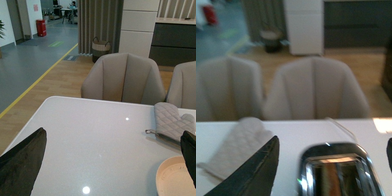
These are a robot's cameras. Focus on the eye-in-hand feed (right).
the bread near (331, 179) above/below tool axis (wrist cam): 21.9 cm down.
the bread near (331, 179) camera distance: 32.6 cm.
